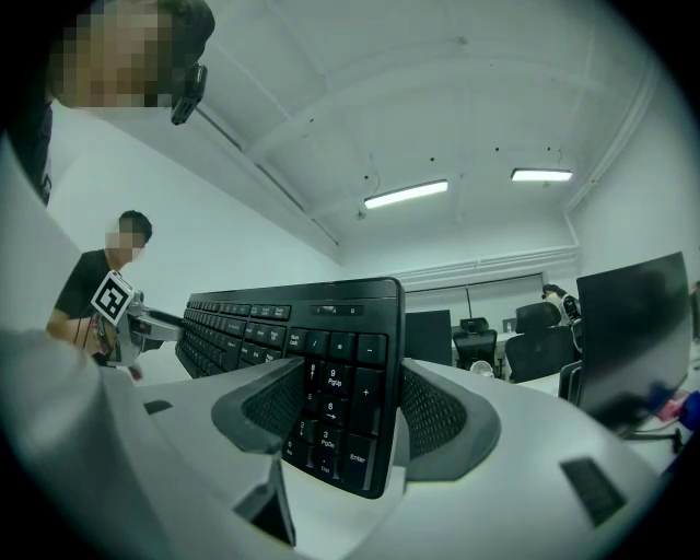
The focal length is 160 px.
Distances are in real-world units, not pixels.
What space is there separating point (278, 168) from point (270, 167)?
0.124 metres

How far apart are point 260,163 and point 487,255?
4.162 m

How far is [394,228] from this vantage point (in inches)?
138.91

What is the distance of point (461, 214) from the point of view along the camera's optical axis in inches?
115.15

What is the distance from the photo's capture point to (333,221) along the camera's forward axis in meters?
3.528

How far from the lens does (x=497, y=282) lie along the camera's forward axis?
2.756 m

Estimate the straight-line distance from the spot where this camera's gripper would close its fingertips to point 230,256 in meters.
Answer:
1.867

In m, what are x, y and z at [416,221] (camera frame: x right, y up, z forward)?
(1.340, 1.235, 3.340)

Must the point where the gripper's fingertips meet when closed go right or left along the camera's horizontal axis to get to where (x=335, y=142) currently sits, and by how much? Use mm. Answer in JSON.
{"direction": "left", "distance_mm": 256}

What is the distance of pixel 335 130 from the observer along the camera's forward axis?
1739 mm

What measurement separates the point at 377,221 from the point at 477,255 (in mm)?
2132

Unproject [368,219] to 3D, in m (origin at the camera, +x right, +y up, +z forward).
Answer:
(0.298, 1.274, 3.419)

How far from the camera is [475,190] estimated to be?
240.3 cm

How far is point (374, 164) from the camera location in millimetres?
2210

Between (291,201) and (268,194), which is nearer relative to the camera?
(268,194)

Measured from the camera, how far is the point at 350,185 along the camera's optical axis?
2.628 m

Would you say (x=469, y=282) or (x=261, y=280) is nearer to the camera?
(x=261, y=280)

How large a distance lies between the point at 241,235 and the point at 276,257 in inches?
21.35

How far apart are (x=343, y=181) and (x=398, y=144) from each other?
3.433ft

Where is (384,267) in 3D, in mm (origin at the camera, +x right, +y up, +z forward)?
(642, 236, 3453)

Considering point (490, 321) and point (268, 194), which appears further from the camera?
point (490, 321)

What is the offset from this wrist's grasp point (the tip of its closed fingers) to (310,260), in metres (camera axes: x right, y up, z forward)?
(-0.743, 0.354, 2.636)

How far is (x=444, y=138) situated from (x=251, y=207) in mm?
2880

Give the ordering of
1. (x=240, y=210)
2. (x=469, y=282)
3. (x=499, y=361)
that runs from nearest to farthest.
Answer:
1. (x=240, y=210)
2. (x=499, y=361)
3. (x=469, y=282)

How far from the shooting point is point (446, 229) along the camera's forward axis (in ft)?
9.942

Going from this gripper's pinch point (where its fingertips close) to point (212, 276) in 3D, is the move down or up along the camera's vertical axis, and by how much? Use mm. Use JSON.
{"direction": "up", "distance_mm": 75}

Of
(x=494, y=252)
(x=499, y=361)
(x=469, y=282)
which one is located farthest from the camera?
(x=469, y=282)
